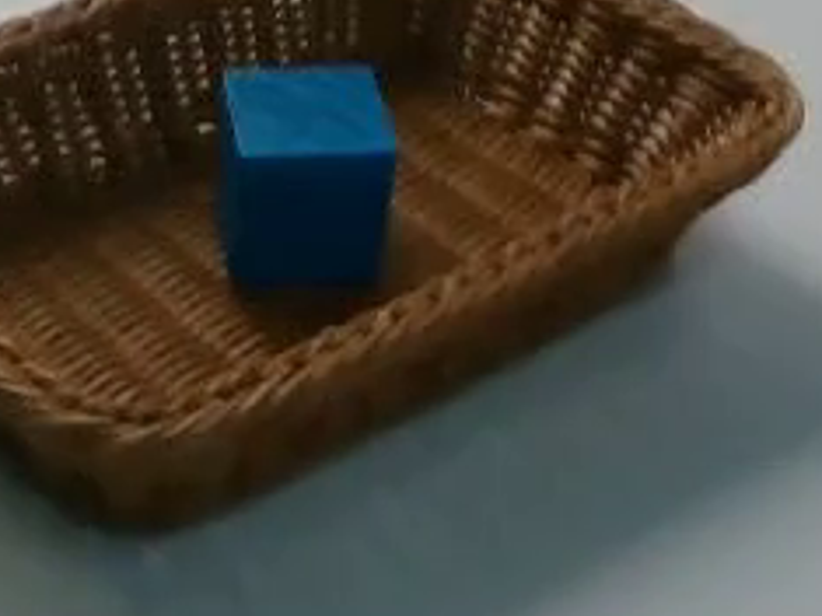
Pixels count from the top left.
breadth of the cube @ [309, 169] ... 5.4 centimeters
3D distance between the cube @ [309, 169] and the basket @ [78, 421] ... 14.8 centimeters
